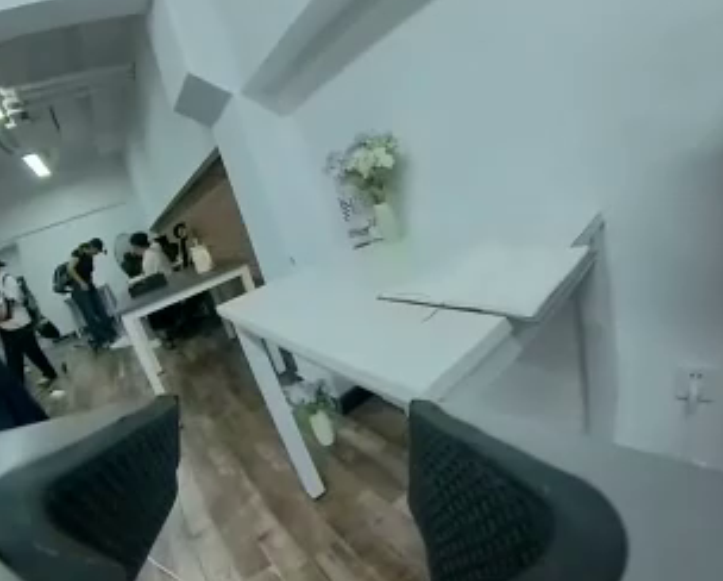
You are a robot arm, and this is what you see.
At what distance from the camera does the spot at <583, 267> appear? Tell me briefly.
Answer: Estimated at 55.8 centimeters.
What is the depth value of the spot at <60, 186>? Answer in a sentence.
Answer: Its depth is about 426.7 centimeters.
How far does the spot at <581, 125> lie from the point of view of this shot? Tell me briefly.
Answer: Roughly 63.9 centimeters from the viewpoint.
